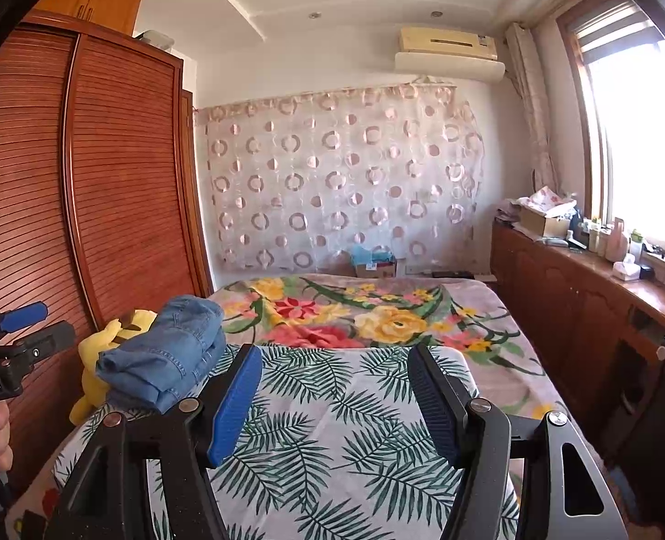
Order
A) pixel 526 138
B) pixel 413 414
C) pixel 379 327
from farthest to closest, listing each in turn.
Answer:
pixel 526 138 → pixel 379 327 → pixel 413 414

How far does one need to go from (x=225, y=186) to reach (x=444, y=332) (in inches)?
86.08

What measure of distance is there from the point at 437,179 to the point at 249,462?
225.8 centimetres

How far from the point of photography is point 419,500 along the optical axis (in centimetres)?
22.4

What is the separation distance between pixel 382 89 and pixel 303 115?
26.90 inches

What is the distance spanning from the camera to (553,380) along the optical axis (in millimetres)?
1131

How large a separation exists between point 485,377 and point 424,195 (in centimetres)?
172.8

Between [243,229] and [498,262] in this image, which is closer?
[498,262]

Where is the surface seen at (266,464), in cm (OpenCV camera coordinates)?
(-8.4, 24.2, 28.5)

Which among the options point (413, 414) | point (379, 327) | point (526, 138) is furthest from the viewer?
point (526, 138)

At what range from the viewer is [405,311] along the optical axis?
1.14m

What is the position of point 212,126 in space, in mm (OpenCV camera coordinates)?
(-1096, -1321, 2182)

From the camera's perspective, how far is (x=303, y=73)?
1.96 m

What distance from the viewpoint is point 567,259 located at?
1145mm

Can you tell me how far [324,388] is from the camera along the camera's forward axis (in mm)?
429

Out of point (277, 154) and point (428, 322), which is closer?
point (428, 322)

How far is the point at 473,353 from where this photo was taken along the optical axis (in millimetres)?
835

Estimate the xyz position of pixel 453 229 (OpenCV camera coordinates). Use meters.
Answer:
(1.000, -0.338, 2.169)

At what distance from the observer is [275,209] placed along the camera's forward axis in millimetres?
2362

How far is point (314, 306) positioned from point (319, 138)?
1535 mm

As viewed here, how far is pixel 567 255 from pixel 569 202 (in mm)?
551

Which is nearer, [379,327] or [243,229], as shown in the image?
[379,327]

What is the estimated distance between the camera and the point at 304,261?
2460mm
